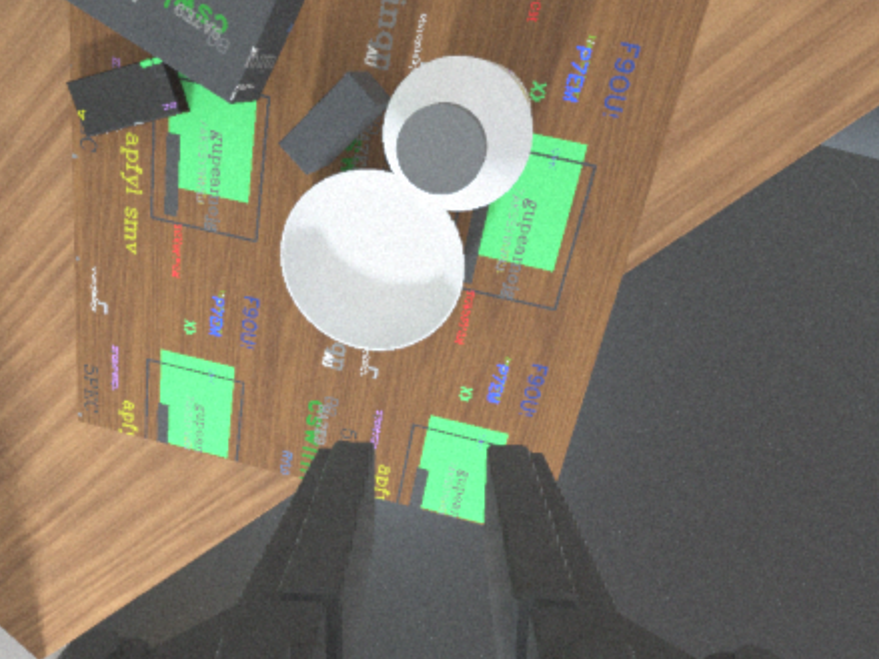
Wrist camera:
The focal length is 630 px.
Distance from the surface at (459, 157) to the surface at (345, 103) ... 0.148m
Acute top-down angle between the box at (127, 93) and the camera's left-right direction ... 13°
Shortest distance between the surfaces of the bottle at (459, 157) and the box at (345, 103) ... 0.020m
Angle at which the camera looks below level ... 66°
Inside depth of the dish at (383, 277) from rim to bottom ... 0.024m
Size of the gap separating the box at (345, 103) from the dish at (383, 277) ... 0.007m
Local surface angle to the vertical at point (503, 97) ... 27°
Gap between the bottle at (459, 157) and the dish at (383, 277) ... 0.016m
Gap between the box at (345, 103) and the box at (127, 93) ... 0.073m
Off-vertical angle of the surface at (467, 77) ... 27°
